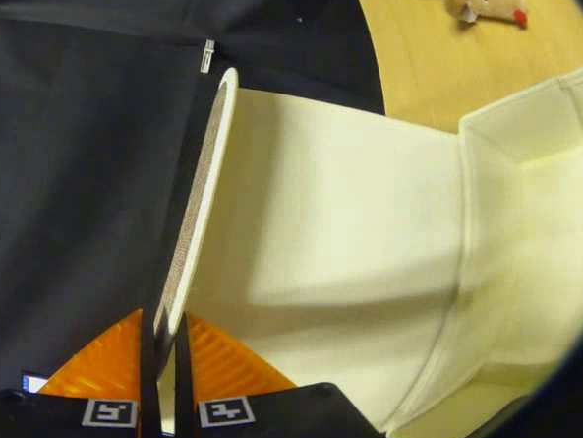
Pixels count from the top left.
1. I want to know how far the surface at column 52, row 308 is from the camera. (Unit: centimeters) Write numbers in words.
Fifty-eight centimetres.
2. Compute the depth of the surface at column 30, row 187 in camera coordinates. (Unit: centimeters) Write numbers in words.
Fifty-five centimetres.
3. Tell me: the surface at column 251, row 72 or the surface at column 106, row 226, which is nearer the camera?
The surface at column 106, row 226.
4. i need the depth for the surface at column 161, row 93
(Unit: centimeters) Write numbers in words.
Sixty-nine centimetres.
